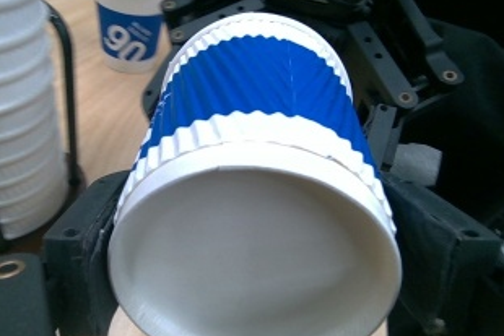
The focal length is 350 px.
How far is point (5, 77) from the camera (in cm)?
14.8
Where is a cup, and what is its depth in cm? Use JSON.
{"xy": [254, 255], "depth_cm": 7.3}
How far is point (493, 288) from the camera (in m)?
0.062
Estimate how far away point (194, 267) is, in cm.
7.5
